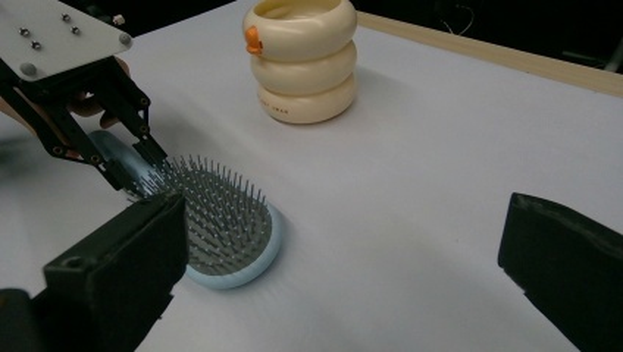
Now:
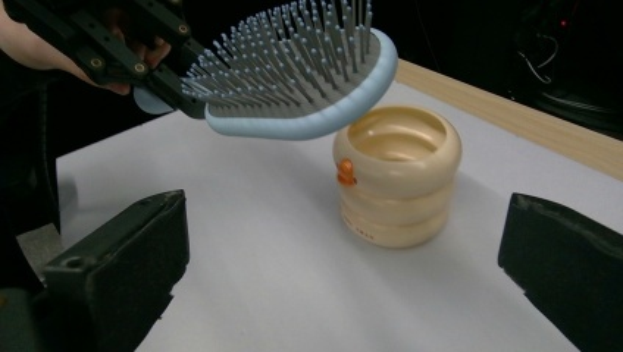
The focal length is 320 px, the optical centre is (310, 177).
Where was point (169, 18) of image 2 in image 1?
moved
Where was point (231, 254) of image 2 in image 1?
hidden
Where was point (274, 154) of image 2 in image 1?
[198, 74]
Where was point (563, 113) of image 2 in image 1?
hidden
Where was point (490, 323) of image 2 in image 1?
[389, 165]
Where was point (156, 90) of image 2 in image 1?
moved
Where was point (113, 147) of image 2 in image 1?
hidden
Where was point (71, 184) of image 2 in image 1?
out of view
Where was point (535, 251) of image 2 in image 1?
on the gripper
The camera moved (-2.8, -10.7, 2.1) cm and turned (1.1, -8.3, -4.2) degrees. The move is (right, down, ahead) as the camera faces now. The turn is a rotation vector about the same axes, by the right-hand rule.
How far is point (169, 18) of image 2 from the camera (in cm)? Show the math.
In image 1: it moved, so can't triangulate
Estimated depth: about 20.7 cm
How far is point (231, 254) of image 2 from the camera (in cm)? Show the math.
In image 1: hidden, so can't triangulate
Estimated depth: about 31.4 cm
